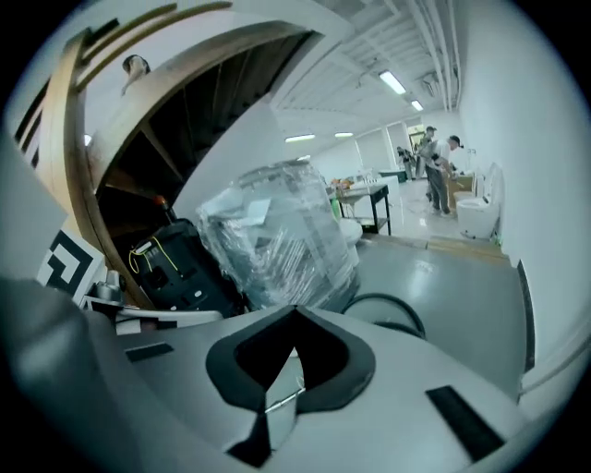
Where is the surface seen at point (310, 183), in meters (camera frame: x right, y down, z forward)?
(0.075, -0.280, 0.689)

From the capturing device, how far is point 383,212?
199.7 cm

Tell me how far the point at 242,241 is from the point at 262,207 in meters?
0.157

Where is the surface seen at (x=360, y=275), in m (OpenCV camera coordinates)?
(0.586, 0.346, 1.179)

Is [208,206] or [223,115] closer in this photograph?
[208,206]

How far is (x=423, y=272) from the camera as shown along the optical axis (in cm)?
92.1

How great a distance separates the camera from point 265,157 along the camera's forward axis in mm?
1775

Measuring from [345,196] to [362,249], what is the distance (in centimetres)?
84.3

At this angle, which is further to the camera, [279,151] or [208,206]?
[279,151]

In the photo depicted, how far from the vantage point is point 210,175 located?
1401mm

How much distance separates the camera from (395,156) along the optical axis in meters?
4.301

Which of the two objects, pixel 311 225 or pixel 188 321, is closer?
pixel 188 321

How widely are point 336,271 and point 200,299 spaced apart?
949mm

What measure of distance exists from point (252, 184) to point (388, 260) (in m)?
1.359

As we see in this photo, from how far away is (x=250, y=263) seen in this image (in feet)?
1.854

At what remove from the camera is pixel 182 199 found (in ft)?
4.108

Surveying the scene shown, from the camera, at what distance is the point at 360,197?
69.33 inches

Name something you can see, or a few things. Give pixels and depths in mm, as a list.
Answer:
- black machine (175, 262): 728 mm
